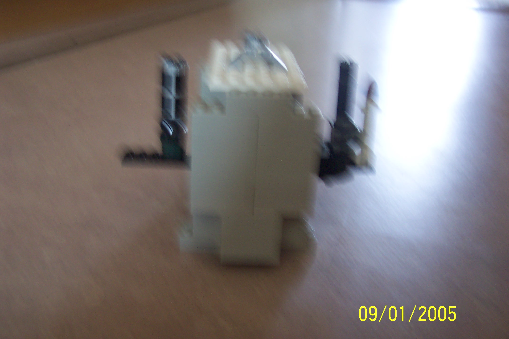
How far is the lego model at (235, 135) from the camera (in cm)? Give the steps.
Opposite edges: (122, 158), (373, 158)
Actual span: about 14.6 cm
Apparent span = 373 - 122 = 251 px
Focal length: about 540 px
Depth = focal length * actual span / apparent span = 540 * 14.6 / 251 = 31.4 cm
